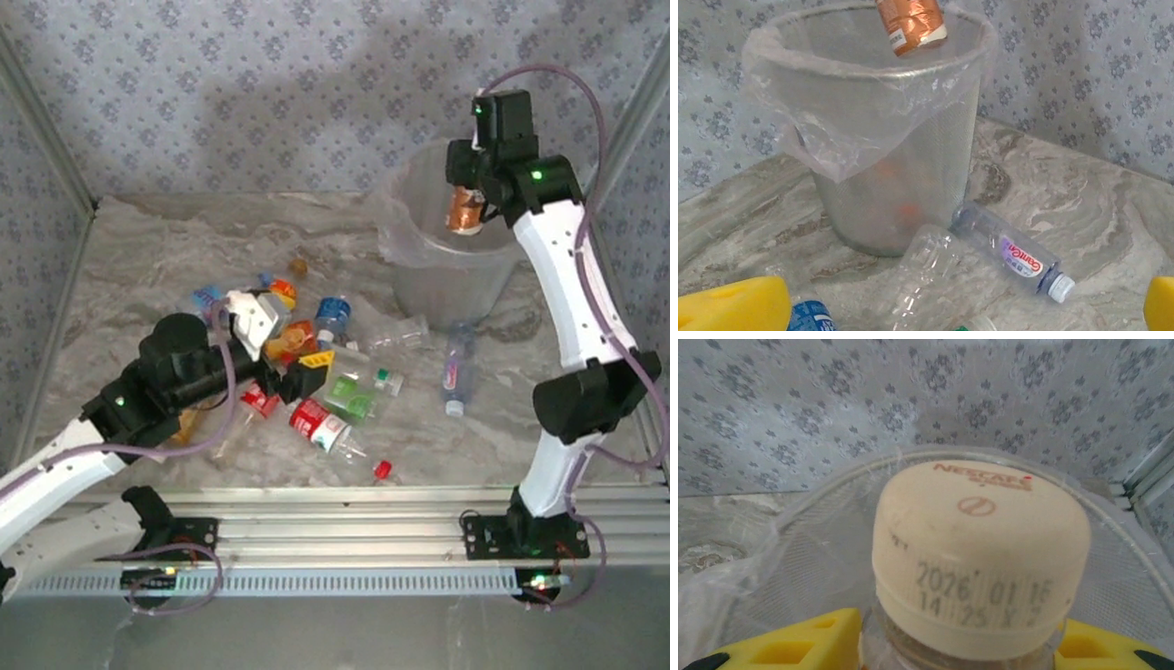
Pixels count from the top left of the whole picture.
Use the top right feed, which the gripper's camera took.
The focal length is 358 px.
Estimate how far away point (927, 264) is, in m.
0.417
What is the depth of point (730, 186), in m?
0.602
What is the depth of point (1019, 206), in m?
0.586
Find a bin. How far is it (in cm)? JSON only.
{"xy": [893, 172], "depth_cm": 40.0}
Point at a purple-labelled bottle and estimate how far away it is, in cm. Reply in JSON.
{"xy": [1016, 258], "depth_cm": 44.4}
